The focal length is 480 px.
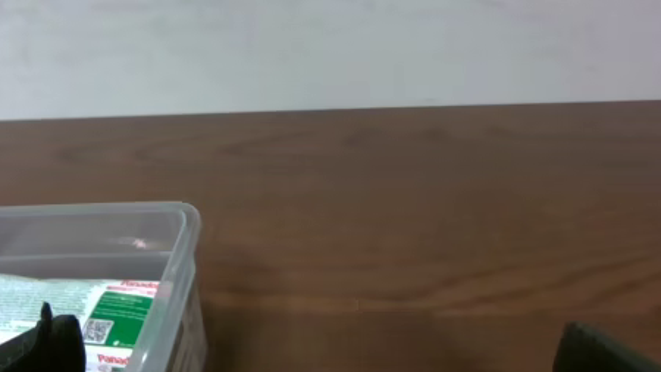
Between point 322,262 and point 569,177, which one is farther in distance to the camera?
point 569,177

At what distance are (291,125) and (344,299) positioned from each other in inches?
11.22

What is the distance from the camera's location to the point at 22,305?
252 mm

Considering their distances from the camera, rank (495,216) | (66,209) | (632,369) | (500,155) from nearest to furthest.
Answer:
(632,369), (66,209), (495,216), (500,155)

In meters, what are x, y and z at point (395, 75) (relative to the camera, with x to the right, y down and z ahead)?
(0.078, -0.132, 0.571)

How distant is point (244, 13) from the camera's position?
0.551m

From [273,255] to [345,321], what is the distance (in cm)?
8.5

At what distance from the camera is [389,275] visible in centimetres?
34.5

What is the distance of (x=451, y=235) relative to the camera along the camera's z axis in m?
0.383

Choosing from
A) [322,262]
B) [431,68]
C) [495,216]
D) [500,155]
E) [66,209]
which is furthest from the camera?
[431,68]

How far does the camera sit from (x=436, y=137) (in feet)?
1.729

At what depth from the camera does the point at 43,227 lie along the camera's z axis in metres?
0.269

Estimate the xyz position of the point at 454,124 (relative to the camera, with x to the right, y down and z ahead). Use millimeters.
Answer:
(144, -71, 555)

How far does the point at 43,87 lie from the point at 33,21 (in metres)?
0.089

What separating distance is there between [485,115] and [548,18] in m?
0.127

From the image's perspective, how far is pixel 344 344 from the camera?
29.5 centimetres

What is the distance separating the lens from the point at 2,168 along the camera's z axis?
49.7cm

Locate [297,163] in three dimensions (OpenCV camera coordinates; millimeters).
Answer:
(-34, -23, 488)

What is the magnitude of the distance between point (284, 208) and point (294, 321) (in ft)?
0.428

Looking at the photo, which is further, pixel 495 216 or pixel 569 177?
pixel 569 177

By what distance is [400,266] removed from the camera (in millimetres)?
354

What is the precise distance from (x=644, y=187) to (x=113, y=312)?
0.442m

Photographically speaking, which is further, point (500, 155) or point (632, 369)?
point (500, 155)
